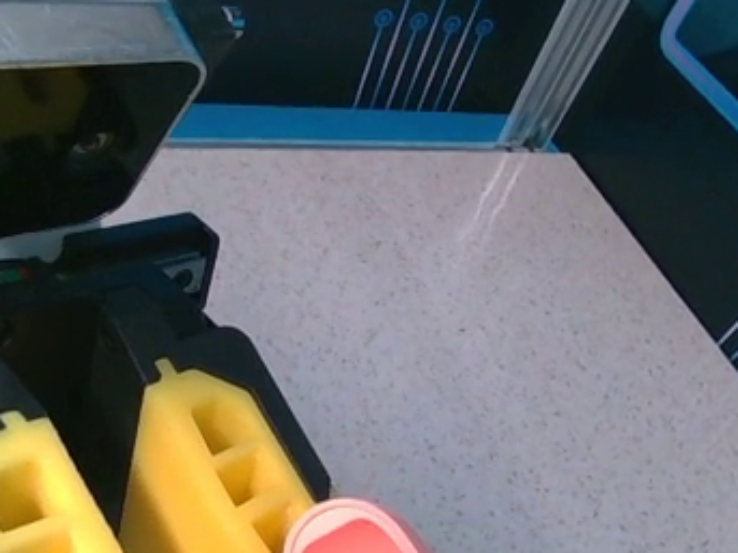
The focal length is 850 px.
1. Less than 40 centimeters from the camera: is that where point [207, 334] is?
Yes.
2. What depth does the camera see point [145, 298] at?
15.8 centimeters.
3. How far off is point [609, 123] from whoever took this picture?
86.1 centimeters.
4. How far does point [207, 334] sit from point [670, 65]?
73.0 centimeters.
5. How far away does point [31, 265] sit from the point where this was shot?
15.8 centimeters.
6. Point [635, 414] is how far from the camera?
64.9 centimeters.
